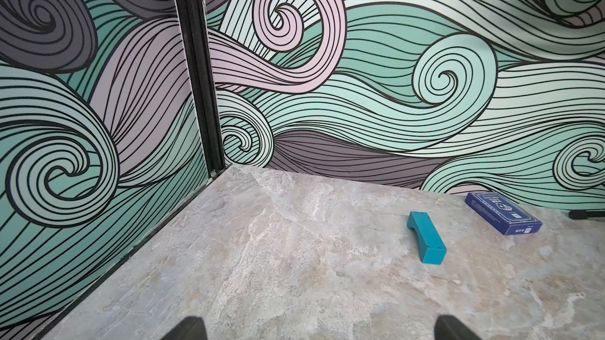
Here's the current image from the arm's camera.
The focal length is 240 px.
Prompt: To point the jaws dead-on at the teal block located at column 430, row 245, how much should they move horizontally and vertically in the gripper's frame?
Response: right: 5.5 in and down: 4.0 in

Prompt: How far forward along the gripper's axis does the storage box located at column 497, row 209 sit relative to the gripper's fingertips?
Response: 10.6 in

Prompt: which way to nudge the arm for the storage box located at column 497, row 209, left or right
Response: right

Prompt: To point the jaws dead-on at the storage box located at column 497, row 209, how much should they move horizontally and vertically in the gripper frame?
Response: right: 11.3 in and down: 4.3 in

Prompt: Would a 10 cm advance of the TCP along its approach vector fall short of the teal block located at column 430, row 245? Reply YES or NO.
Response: YES

